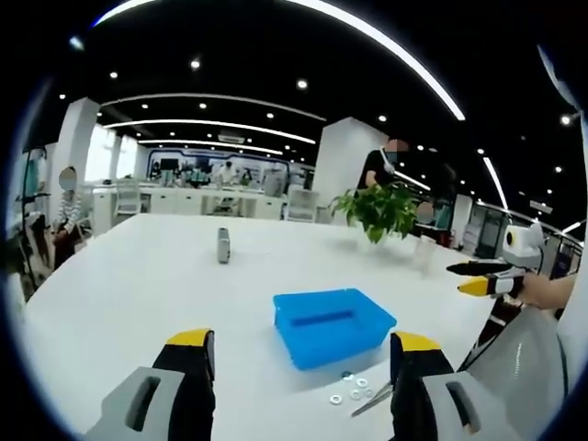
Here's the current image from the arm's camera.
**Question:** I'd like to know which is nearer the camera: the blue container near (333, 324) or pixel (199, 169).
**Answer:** the blue container near (333, 324)

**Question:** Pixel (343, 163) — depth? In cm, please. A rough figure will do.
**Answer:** 304 cm

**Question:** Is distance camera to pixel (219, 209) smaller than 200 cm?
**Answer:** no

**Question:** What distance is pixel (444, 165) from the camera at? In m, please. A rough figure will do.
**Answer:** 1.67 m

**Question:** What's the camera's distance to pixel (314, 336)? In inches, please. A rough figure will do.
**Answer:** 11 in

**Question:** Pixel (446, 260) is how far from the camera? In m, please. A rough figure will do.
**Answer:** 0.95 m

